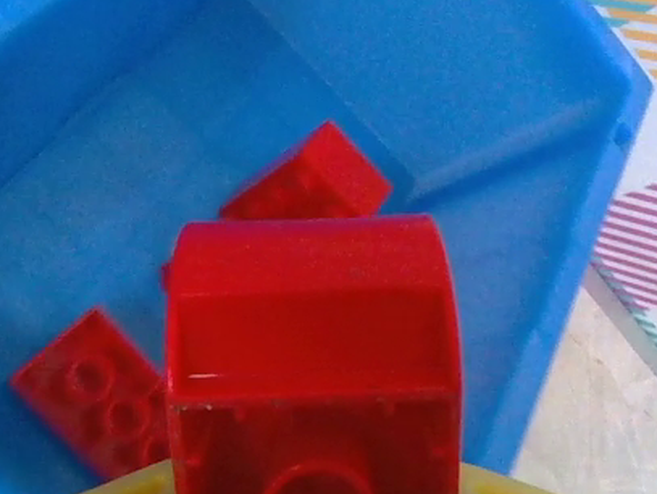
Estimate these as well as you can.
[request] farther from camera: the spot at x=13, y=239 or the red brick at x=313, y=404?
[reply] The spot at x=13, y=239
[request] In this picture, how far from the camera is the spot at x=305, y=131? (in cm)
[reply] Roughly 27.9 cm
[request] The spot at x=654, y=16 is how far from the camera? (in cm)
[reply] Roughly 29.6 cm
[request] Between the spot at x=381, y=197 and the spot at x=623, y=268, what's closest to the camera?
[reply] The spot at x=381, y=197
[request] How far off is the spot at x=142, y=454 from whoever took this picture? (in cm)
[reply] Roughly 18.6 cm
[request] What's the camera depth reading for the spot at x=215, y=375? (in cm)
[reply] Roughly 6.8 cm
